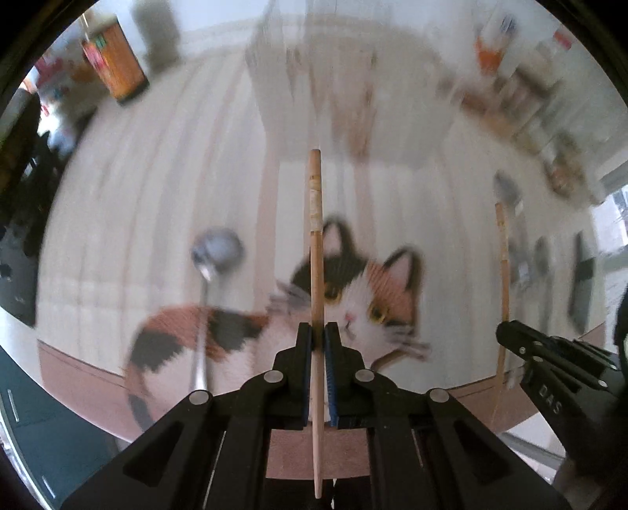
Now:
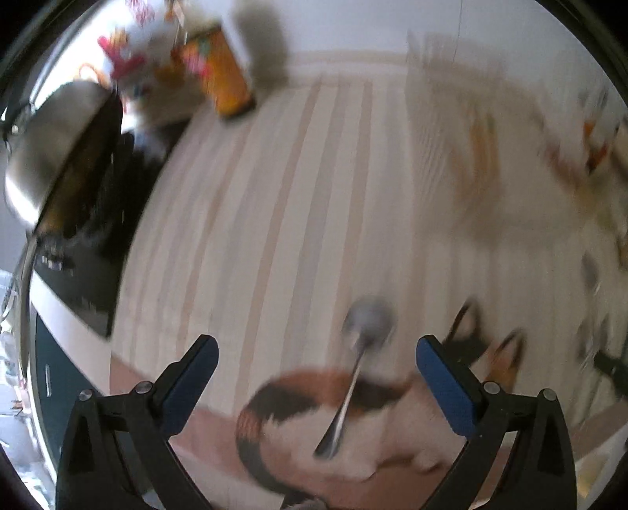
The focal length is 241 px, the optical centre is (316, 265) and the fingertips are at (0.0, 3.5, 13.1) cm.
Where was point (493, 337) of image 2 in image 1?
[371, 255]
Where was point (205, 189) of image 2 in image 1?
[97, 165]
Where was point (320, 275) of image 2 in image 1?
[175, 215]
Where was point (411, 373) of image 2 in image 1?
[270, 299]
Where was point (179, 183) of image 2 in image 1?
[81, 165]
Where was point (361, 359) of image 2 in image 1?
[213, 287]
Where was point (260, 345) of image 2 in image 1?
[132, 292]
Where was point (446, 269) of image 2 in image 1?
[300, 188]
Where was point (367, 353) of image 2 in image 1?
[219, 281]
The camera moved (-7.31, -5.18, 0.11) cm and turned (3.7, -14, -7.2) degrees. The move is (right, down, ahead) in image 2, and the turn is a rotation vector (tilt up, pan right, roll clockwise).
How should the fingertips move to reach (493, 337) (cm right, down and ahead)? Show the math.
Match in image 1: (371, 255)
Lens distortion: too large to triangulate
Depth by eye ≈ 16.5 cm
Right of the camera ≈ 15.9 cm
Down from the camera ≈ 6.5 cm
From the fingertips = (right, down, depth) − fingertips = (15.9, 6.5, 16.5) − (0.0, 3.5, 13.1) = (15.9, 3.0, 3.4) cm
Is that point where the fingertips would close? no
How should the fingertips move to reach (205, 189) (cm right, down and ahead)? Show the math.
Match in image 1: (97, 165)
Lens distortion: too large to triangulate
Depth by eye ≈ 25.3 cm
Right of the camera ≈ -13.1 cm
Down from the camera ≈ -9.0 cm
From the fingertips = (right, down, depth) − fingertips = (-13.1, -9.0, 25.3) − (0.0, 3.5, 13.1) = (-13.1, -12.5, 12.2) cm
Is that point where the fingertips would close? no
